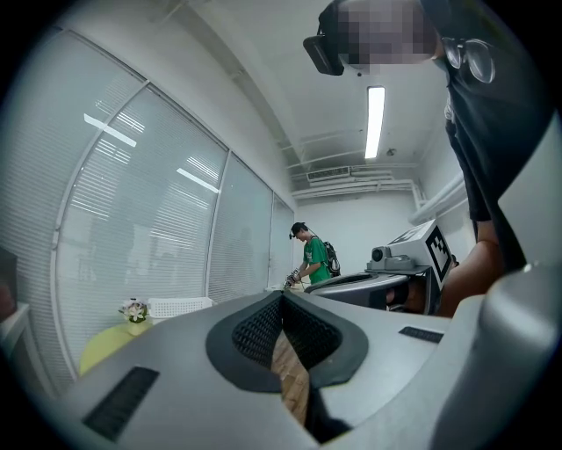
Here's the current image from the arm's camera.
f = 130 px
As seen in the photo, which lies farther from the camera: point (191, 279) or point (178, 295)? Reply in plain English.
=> My answer is point (191, 279).
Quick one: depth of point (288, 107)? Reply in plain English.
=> Somewhere near 1.74 m.
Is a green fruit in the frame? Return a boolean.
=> False
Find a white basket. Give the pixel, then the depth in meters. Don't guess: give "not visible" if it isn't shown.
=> (180, 306), 0.58 m
